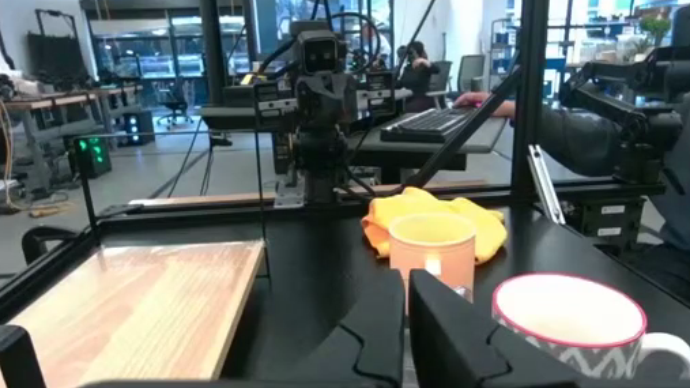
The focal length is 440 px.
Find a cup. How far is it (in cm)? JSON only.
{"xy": [436, 229], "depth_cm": 46.3}
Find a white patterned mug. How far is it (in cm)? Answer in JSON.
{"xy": [577, 319], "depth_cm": 25.7}
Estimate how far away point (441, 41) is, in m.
4.622
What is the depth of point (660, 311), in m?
0.444
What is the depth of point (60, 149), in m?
4.606
